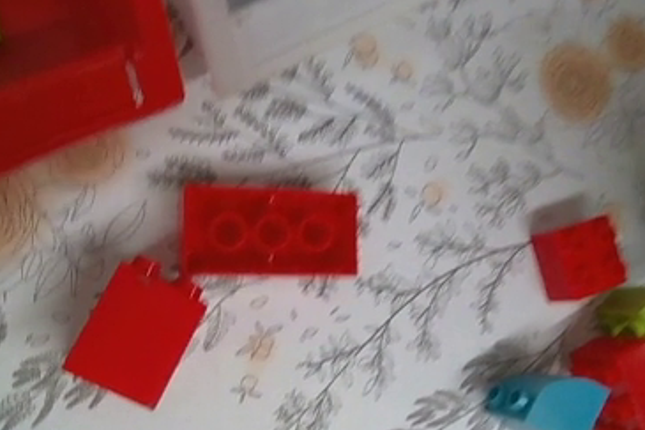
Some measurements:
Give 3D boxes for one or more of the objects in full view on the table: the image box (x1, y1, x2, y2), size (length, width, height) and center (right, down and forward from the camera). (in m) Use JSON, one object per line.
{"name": "red toy brick", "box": [532, 216, 627, 301], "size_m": [0.031, 0.031, 0.021], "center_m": [0.111, 0.020, 0.298]}

